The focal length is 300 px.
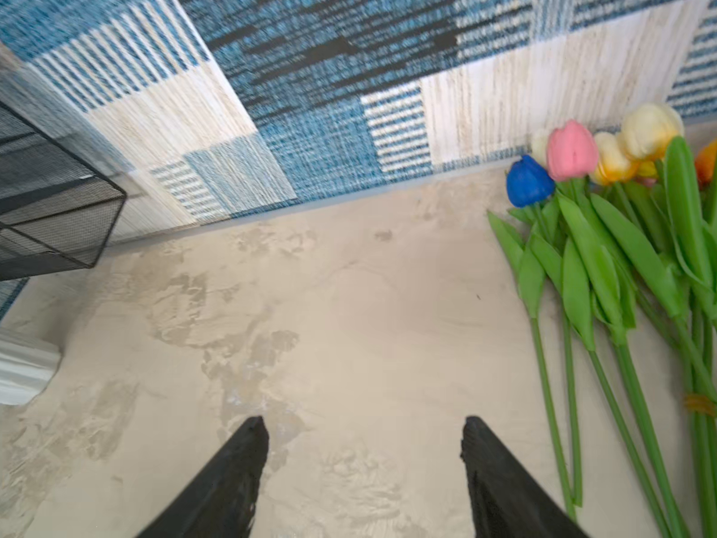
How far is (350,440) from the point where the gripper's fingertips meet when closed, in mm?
197

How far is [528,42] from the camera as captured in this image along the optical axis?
29.7 centimetres

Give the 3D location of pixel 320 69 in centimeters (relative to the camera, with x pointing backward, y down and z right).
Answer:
(-33.1, -20.6, -4.1)

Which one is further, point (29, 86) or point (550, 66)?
point (29, 86)

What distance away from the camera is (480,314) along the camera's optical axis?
28.5cm

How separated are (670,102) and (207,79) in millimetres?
521

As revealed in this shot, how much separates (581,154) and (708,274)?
11.4cm

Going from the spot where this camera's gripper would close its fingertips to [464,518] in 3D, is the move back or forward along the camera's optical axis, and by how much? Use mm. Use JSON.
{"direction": "forward", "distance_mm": 123}

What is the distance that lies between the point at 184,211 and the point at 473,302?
48.3 centimetres

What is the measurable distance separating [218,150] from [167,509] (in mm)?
441

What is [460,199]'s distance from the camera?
360 millimetres

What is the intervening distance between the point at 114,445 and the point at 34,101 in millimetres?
406

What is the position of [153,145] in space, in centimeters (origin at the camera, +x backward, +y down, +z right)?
(-42.4, -16.1, -28.5)

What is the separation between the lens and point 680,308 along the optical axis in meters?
0.21

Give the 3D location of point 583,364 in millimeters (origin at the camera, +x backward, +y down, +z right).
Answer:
(-239, 71, 180)

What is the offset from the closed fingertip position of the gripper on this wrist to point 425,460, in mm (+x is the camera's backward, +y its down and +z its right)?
(-149, 94, 53)

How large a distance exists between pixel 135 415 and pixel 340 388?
0.26m

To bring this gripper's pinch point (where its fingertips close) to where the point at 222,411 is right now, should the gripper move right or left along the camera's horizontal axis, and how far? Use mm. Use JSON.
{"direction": "left", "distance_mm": 144}

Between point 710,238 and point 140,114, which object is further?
point 140,114

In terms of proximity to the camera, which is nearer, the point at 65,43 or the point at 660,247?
the point at 660,247

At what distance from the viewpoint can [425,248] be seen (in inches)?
13.48

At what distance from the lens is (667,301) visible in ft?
0.69

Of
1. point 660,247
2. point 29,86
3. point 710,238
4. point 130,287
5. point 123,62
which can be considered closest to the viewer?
point 710,238

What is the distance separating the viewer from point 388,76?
332 mm

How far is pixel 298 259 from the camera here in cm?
40.0

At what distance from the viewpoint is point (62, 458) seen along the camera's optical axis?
14.34 inches

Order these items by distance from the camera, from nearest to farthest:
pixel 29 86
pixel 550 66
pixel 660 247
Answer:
pixel 660 247 → pixel 550 66 → pixel 29 86
